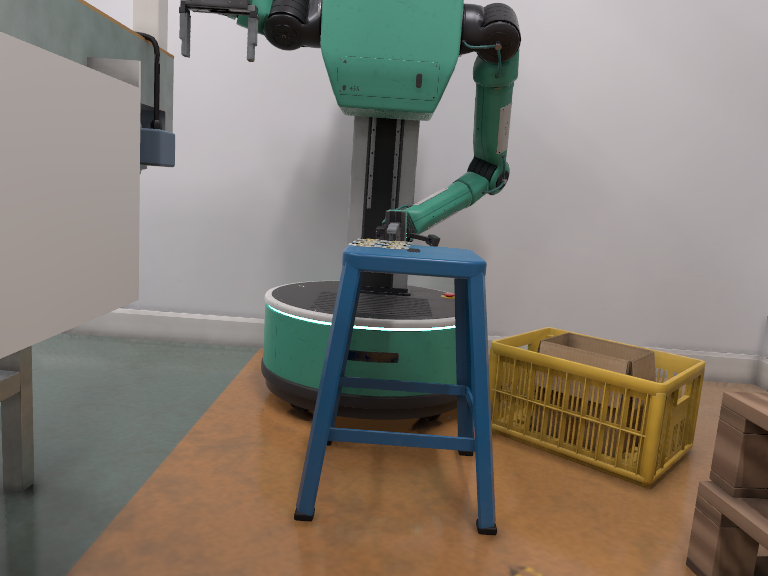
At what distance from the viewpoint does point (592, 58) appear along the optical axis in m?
1.913

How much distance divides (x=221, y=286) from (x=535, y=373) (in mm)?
1127

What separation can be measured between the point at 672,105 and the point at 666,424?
44.82 inches

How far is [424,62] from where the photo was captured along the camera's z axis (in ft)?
4.594

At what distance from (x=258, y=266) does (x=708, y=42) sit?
1.591 m

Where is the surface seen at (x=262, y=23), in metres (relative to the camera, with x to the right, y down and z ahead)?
(-0.283, -0.617, 1.424)

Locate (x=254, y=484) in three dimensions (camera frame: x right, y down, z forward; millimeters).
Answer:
(-240, 364, 1131)

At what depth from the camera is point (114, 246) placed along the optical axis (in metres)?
0.672

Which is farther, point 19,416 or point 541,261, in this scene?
point 541,261

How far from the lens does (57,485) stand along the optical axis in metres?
1.077

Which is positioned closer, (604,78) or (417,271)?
(417,271)

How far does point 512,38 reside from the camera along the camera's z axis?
1408 mm

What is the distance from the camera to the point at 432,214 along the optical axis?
1565 mm

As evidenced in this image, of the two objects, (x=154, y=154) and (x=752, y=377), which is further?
(x=752, y=377)

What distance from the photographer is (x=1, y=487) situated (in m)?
1.056

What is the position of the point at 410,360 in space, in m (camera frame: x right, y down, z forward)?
(0.060, 0.164, 1.385)

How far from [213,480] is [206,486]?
0.082 ft

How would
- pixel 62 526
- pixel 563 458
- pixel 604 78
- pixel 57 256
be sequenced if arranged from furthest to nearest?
pixel 604 78 > pixel 563 458 > pixel 62 526 > pixel 57 256

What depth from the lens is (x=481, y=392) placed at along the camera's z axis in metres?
1.009

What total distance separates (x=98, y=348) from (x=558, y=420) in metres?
1.402

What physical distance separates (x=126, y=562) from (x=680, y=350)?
1803mm

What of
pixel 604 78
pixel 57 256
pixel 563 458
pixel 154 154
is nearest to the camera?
pixel 57 256

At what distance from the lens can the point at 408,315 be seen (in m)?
1.420
